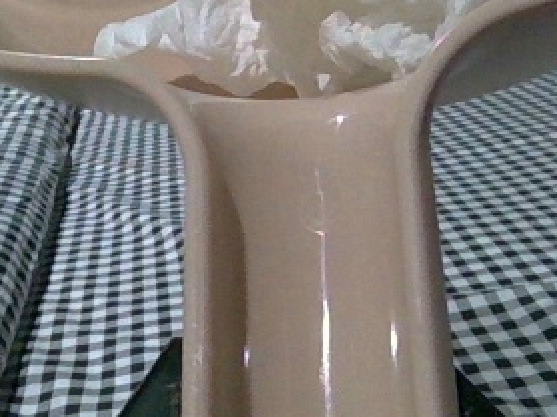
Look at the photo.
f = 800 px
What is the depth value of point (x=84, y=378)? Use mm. 574 mm
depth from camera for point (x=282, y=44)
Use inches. 5.3 in
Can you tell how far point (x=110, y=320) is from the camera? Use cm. 65.4 cm
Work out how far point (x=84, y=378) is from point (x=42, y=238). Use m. 0.241 m
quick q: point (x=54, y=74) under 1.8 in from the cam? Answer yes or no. no
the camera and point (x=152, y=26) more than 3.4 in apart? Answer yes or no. yes
